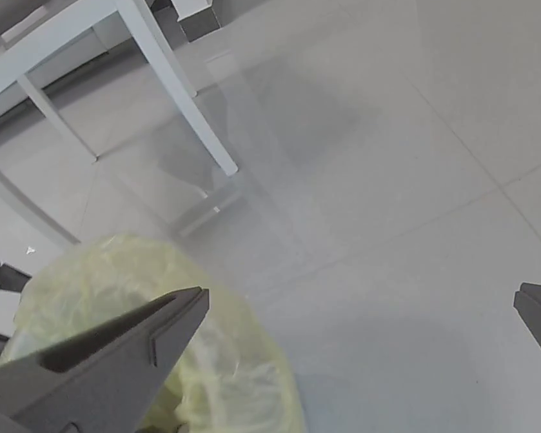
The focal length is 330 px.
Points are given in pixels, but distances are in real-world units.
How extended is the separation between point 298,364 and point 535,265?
0.320 metres

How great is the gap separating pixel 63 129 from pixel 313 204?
27.90 inches

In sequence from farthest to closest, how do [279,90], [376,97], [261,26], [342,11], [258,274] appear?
[261,26] > [342,11] > [279,90] > [376,97] > [258,274]

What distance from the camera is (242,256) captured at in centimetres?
54.3

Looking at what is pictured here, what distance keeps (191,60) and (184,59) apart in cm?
4.8

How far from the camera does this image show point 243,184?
630 mm

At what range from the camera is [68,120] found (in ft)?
3.936

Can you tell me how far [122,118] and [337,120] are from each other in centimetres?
72.2

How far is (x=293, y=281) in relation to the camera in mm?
484

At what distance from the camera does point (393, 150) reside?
20.74 inches

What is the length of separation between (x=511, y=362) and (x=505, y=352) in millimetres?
14

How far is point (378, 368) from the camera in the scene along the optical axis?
1.230 feet

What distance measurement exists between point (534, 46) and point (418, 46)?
274 millimetres

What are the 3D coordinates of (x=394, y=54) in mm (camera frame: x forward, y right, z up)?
(664, 277, 366)

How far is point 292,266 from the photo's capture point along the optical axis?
1.627 feet

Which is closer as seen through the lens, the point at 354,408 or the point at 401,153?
the point at 354,408

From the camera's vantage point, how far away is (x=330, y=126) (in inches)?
24.37

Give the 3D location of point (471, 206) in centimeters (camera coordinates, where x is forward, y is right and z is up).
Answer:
(41.6, 27.8, 0.3)

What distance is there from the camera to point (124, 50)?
1445 millimetres

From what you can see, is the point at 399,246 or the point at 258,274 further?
the point at 258,274

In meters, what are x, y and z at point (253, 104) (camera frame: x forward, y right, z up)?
(0.764, -0.046, 0.257)

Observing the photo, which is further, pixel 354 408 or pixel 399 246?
pixel 399 246

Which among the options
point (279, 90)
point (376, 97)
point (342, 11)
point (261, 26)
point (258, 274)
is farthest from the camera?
point (261, 26)
